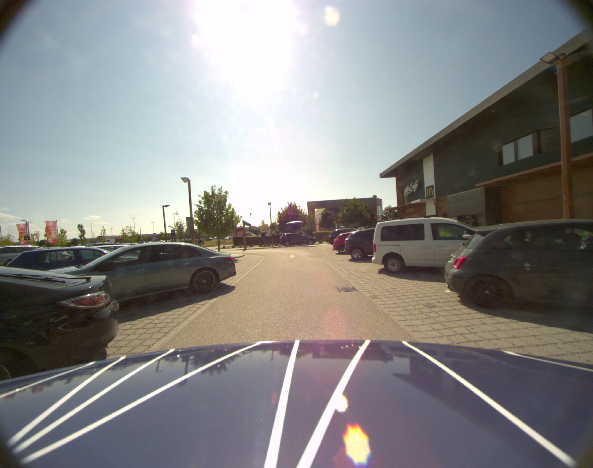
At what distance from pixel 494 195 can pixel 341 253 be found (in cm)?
1150

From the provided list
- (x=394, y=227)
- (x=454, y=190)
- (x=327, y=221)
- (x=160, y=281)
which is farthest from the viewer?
(x=327, y=221)

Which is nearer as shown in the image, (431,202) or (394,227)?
(394,227)

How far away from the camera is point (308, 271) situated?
9231 millimetres

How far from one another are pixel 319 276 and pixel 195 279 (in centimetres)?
432

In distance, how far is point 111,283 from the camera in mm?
4386

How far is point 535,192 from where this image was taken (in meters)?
12.6

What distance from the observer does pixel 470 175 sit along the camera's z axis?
56.6ft

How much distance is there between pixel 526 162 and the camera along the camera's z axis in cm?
1293

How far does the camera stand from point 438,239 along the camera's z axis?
7397mm

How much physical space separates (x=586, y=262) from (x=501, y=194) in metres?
15.6

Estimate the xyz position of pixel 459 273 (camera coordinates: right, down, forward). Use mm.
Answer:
(3039, 700, 3914)

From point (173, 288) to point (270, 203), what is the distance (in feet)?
78.3

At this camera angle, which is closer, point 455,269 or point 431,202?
point 455,269

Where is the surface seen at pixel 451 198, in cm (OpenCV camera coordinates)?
(1310, -321, 1771)

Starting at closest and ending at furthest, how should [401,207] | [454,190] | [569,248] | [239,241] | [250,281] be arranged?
[569,248]
[250,281]
[454,190]
[401,207]
[239,241]

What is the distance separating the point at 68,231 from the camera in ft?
117

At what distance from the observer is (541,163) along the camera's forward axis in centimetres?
1219

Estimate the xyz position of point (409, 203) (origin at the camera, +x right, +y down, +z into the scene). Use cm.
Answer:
(1408, -419, 2624)

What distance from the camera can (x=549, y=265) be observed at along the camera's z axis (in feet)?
10.6

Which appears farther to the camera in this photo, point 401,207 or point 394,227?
point 401,207

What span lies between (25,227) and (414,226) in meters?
63.4

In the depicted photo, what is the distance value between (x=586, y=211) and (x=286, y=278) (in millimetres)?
15400
